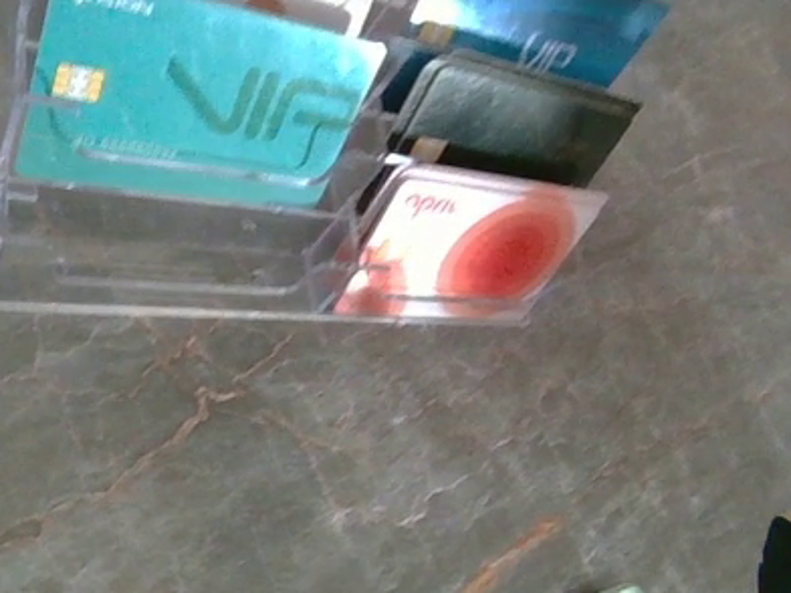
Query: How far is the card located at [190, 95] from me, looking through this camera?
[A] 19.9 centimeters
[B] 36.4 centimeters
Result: [A]
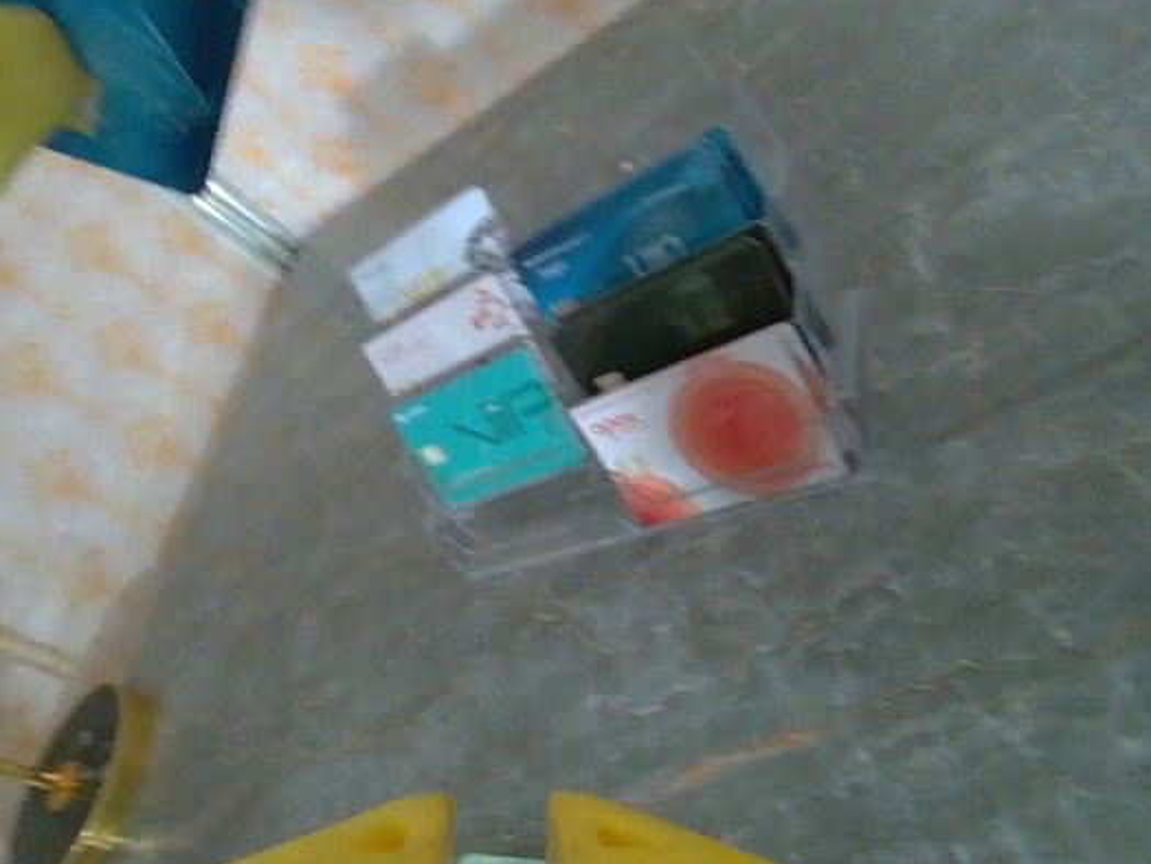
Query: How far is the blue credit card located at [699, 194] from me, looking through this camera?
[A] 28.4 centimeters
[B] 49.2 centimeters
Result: [A]
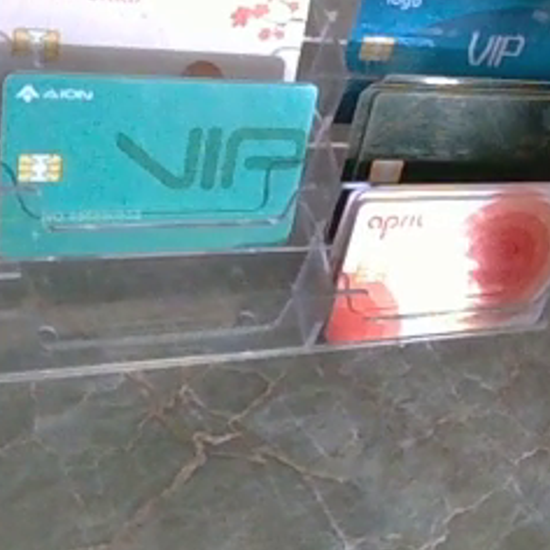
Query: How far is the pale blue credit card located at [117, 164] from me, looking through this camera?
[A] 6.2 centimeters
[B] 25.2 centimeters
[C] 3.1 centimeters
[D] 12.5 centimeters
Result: [B]
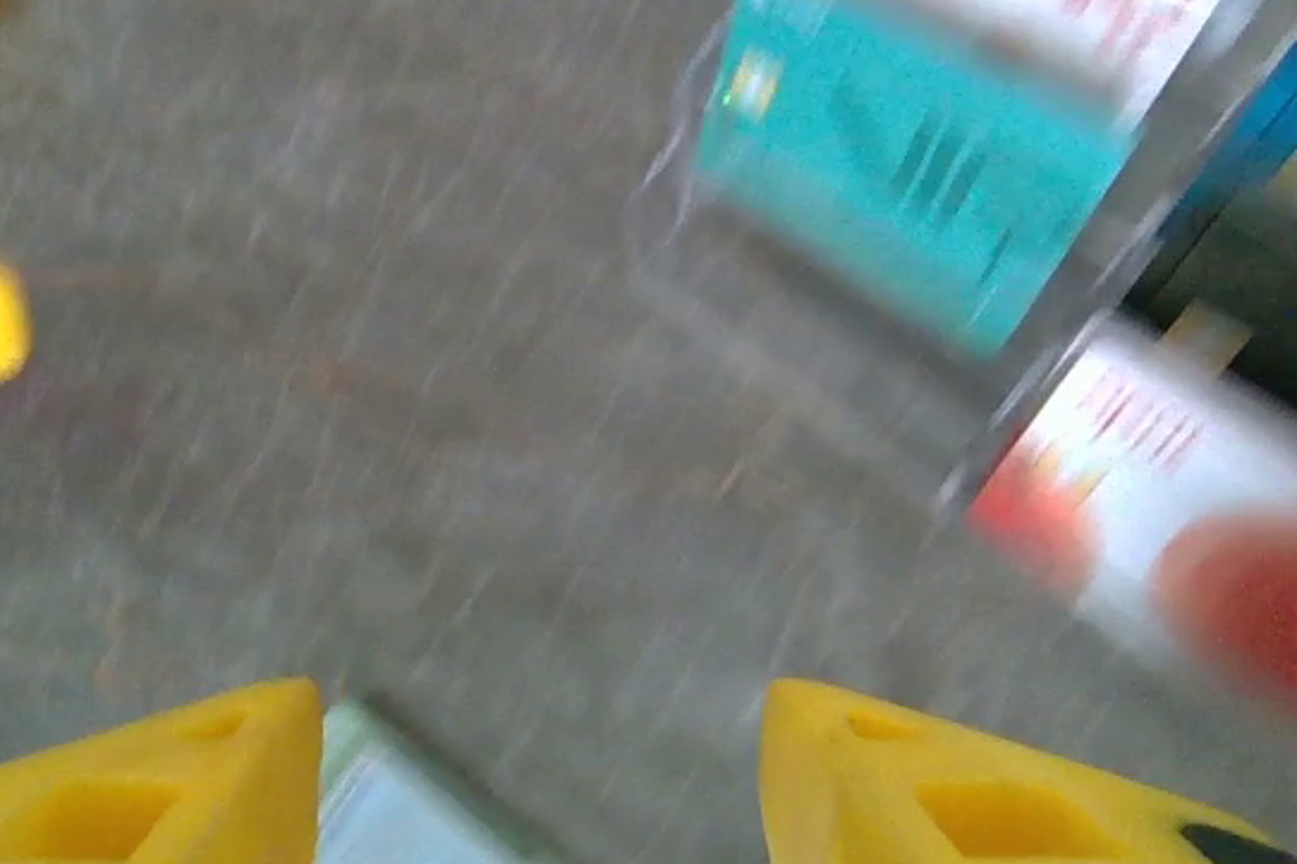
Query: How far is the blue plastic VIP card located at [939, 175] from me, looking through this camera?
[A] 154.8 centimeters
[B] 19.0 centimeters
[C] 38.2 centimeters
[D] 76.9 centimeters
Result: [B]
